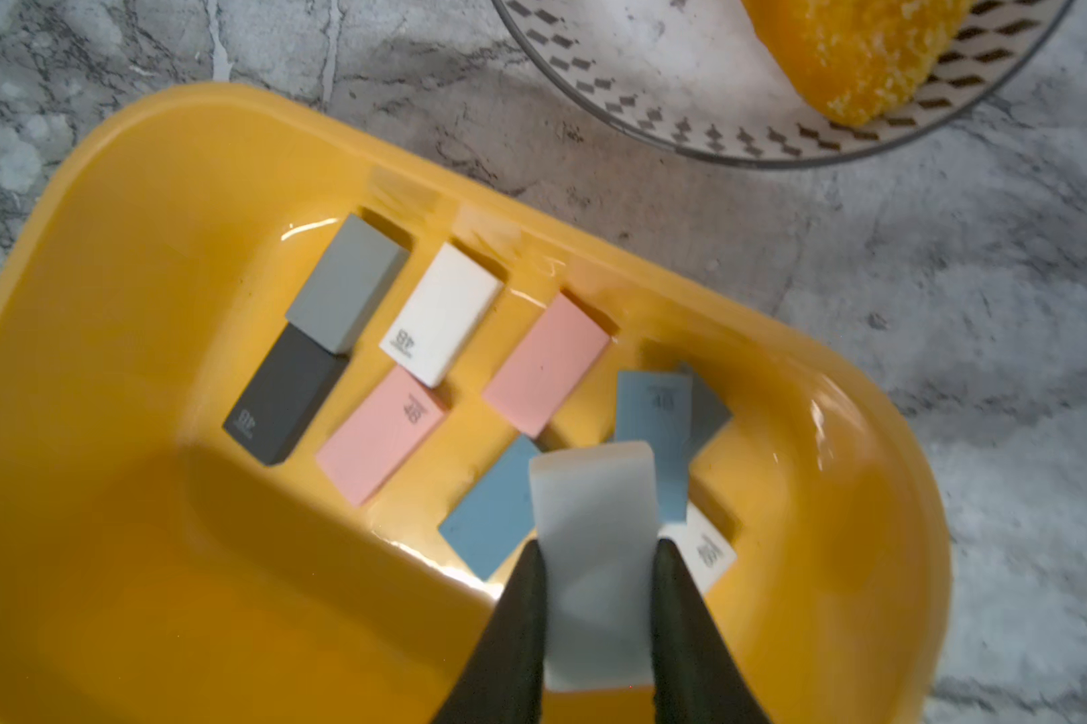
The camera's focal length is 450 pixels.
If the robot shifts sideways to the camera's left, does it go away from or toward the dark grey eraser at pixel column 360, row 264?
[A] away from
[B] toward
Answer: B
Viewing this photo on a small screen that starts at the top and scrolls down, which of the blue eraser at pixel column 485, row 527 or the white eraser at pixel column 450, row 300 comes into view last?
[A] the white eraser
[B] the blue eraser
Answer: B
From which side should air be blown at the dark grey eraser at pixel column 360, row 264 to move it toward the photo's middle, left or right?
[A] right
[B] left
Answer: B
